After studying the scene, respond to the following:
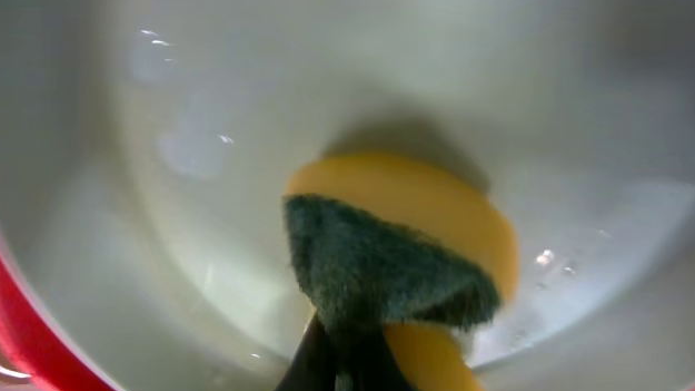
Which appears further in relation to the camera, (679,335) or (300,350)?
(679,335)

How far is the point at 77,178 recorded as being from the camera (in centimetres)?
9.3

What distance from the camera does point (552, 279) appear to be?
11.2 centimetres

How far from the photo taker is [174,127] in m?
0.090

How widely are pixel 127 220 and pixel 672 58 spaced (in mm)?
145

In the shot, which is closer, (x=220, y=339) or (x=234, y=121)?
(x=234, y=121)

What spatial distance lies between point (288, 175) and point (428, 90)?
0.042 m

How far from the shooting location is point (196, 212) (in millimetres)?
99

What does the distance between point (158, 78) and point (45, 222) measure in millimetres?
47

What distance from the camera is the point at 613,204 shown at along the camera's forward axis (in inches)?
4.01

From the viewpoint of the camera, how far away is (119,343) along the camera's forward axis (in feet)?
0.331

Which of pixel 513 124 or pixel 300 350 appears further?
pixel 513 124

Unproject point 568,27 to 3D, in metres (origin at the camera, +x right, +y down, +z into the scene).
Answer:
(0.052, -0.040, 0.085)

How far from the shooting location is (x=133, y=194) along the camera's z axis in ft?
0.317

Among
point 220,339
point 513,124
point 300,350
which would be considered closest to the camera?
point 300,350

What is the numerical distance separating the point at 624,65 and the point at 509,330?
0.084m

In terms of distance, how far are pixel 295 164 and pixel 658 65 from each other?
9.3 cm

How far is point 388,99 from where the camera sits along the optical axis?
3.54 inches

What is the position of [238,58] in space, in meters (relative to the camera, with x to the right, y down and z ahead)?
(-0.026, -0.032, 0.085)

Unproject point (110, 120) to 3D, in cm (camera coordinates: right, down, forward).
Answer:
(-5.8, -1.8, 8.9)

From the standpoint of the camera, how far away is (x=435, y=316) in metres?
0.097

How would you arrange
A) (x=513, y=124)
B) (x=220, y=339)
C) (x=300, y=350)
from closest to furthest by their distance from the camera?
1. (x=300, y=350)
2. (x=513, y=124)
3. (x=220, y=339)

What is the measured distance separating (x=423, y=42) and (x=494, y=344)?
0.099 metres
